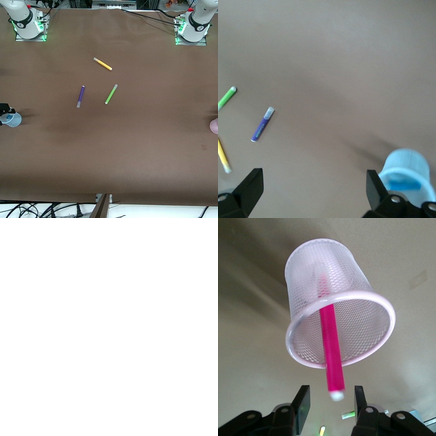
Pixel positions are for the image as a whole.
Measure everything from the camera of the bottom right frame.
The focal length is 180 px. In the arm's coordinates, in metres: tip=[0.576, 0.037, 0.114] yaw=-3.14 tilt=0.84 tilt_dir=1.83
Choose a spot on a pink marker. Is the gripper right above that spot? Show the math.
Pink marker: at (330, 341)
Spot straight below the gripper: (310, 308)
Gap right in the image ≈ 0.011 m
Gap up in the image ≈ 0.032 m, after correcting for the viewing angle (in raw pixels, the point is below the landing spot)
Image right, in the arm's axes = (cos(yaw), sin(yaw)) = (cos(-3.14), sin(-3.14)) = (-1.000, -0.002)
Image up, in the arm's axes = (-sin(yaw), cos(yaw)) = (0.002, -1.000)
Move = gap right × image right + gap up × image up = 0.011 × (-1.000, -0.002) + 0.032 × (0.002, -1.000) = (-0.011, -0.032) m
Target = tip + move = (0.576, 0.037) + (-0.011, -0.032) = (0.565, 0.005) m
Length of the move = √((-0.011)² + (-0.032)²) = 0.034 m
Lined up (within 0.02 m)? 0.034 ≥ 0.02, so no
